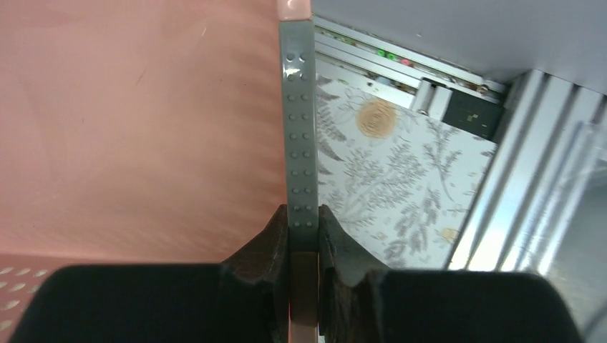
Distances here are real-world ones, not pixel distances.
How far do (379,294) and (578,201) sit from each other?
0.377 meters

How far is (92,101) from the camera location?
0.184m

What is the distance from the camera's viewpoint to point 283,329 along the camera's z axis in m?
0.091

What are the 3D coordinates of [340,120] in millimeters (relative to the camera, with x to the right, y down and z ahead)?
(36, -58, 328)

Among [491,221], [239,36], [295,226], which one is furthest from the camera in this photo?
[491,221]

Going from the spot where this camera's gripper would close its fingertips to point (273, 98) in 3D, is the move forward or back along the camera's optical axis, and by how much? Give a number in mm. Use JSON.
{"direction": "forward", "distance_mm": 26}

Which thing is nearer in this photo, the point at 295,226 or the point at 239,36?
the point at 295,226

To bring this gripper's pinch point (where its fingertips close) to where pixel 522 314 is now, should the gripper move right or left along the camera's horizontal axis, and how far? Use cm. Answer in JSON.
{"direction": "right", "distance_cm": 2.2}

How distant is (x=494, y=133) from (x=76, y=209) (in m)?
0.379

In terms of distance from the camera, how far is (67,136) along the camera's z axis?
19.4 cm

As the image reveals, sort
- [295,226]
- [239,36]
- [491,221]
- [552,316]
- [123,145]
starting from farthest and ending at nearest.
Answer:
[491,221]
[123,145]
[239,36]
[295,226]
[552,316]

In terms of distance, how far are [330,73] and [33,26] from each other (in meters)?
0.244

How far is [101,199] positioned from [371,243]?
244 millimetres

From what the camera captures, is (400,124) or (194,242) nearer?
(194,242)

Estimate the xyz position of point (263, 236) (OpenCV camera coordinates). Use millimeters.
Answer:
(-14, 20, 102)

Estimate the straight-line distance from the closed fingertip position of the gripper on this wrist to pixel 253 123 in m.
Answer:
0.068

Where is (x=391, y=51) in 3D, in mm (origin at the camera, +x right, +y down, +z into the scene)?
(91, -133, 332)

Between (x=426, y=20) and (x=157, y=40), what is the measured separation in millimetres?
244

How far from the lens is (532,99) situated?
308 mm

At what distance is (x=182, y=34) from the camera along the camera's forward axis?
16.6 centimetres

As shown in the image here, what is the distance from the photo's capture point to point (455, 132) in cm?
31.7

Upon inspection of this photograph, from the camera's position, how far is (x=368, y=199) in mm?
325

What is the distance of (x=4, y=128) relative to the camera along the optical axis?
192 millimetres

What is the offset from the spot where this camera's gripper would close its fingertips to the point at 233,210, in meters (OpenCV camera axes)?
(-0.047, 0.005, 0.056)

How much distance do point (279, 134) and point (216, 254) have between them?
0.095 metres

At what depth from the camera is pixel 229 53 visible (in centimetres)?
16.8

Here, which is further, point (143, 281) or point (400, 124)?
point (400, 124)
